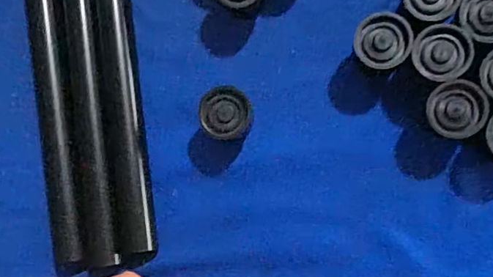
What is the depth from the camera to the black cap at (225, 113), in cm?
33.1
